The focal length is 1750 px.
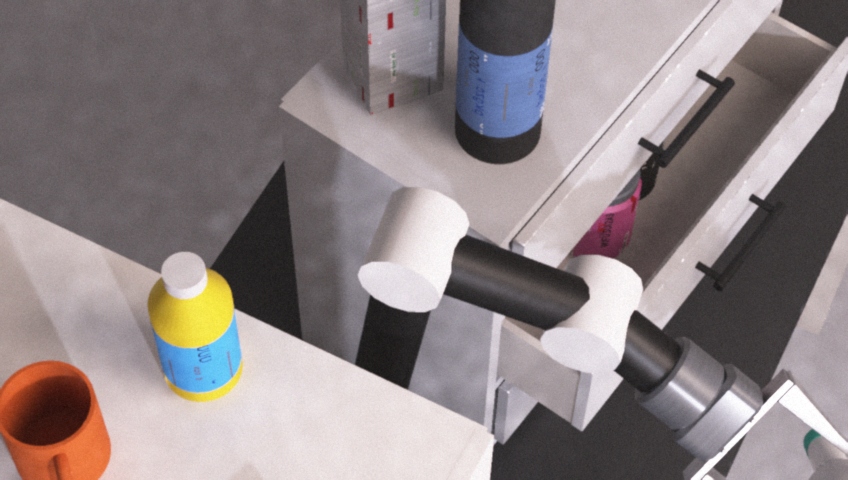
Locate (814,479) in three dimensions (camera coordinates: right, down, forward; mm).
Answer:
(319, 196, 1426)

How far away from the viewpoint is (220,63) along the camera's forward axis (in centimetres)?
320.8

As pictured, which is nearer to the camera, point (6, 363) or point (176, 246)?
point (6, 363)

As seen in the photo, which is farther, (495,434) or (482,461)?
(495,434)

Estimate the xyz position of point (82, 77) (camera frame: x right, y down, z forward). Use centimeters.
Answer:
(-62.4, -29.7, 318.8)

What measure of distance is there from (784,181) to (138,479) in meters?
1.013

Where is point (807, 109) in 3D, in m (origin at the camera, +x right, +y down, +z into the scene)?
(0.386, -0.131, 1.757)

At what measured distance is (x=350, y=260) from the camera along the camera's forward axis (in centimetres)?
167.8

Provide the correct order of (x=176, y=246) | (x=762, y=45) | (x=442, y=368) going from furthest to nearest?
(x=176, y=246) > (x=762, y=45) > (x=442, y=368)

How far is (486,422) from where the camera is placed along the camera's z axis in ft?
5.760

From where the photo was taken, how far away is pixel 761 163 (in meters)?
1.707

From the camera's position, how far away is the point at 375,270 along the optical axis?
1258mm

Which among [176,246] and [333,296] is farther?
[176,246]

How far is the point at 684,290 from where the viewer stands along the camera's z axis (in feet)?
5.663

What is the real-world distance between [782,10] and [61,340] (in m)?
1.161

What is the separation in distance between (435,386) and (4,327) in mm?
556

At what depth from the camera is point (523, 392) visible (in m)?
1.768

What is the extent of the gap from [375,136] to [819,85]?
499 millimetres

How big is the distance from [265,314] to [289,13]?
1450mm

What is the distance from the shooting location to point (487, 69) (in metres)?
1.406

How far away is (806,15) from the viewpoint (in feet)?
7.060

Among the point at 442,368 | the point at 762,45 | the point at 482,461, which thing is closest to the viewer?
the point at 482,461

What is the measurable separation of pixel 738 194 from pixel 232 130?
158.0 cm
